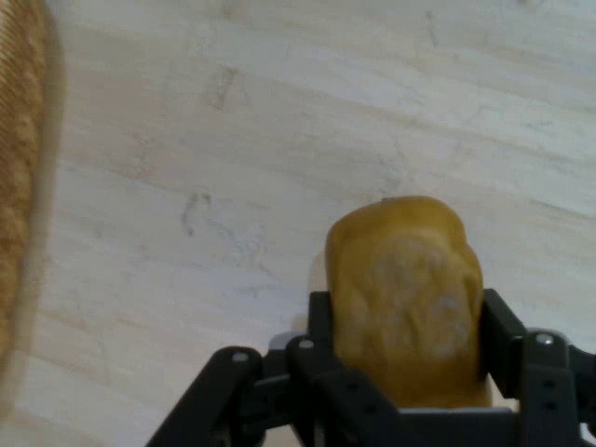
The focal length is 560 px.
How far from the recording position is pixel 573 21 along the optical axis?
27.1 centimetres

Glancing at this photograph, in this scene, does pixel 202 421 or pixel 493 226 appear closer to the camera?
pixel 202 421

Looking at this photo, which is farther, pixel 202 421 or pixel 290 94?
pixel 290 94

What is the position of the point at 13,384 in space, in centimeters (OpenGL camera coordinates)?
(-13.7, -7.8, -27.3)

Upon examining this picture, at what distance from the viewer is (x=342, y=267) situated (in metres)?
0.168

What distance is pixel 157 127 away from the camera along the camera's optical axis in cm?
29.0

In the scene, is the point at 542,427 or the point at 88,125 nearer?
the point at 542,427

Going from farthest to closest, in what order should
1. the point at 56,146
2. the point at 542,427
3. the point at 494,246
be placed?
the point at 56,146, the point at 494,246, the point at 542,427

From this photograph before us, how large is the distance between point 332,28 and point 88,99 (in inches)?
5.23

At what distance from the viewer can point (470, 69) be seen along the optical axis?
273mm

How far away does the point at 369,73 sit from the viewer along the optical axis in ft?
0.918

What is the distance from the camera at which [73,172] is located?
0.291 meters

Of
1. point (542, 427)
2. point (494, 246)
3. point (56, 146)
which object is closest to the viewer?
point (542, 427)

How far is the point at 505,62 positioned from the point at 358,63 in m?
0.070

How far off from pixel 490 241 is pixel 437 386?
0.390 ft

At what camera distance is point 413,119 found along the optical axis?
272mm

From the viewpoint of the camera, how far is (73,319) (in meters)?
0.275

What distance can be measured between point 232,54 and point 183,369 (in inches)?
6.27

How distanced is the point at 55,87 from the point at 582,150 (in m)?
0.265

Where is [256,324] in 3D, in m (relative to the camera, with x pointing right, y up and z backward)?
(-0.020, -0.048, -0.262)

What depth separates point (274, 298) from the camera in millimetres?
264

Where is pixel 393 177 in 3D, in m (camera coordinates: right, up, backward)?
(0.045, 0.022, -0.268)

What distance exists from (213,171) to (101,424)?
13.0 cm
